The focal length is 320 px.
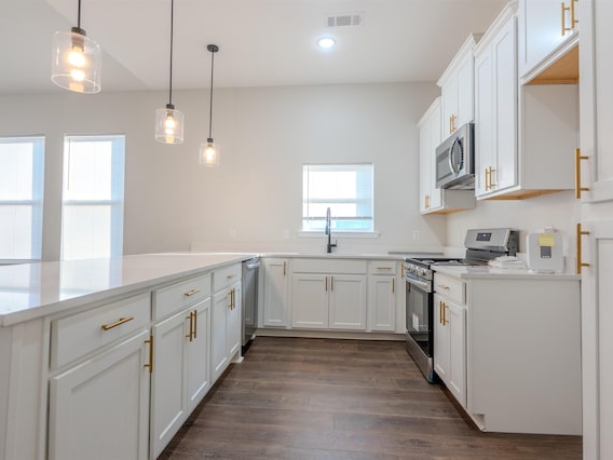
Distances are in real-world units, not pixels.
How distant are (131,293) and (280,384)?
1.49 meters

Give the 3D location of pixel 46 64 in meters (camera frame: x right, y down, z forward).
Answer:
(-2.97, -1.89, 3.61)

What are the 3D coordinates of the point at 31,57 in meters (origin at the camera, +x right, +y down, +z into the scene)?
(-3.02, -1.89, 3.47)

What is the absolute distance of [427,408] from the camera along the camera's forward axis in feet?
6.71

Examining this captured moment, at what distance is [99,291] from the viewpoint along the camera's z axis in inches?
39.8

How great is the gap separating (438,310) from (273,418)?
135 cm

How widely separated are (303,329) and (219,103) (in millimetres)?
3005

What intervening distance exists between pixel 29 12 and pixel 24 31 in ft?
1.26

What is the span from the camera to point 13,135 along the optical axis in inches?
169

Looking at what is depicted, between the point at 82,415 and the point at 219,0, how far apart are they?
115 inches

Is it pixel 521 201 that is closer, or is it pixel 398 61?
pixel 521 201

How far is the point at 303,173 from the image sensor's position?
13.3ft

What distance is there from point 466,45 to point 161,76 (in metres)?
3.31

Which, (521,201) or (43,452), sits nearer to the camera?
(43,452)

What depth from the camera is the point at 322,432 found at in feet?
5.84

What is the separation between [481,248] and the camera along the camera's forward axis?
8.99 feet

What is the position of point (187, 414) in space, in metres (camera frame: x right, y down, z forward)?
(-0.64, 0.98, 1.70)

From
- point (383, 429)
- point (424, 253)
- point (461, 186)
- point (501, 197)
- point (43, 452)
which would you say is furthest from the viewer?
point (424, 253)

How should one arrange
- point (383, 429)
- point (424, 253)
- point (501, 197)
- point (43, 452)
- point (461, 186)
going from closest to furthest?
point (43, 452) < point (383, 429) < point (501, 197) < point (461, 186) < point (424, 253)

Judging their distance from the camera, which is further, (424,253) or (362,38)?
(424,253)

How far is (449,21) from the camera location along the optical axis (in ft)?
9.27

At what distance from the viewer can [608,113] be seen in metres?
1.09

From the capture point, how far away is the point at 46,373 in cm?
84
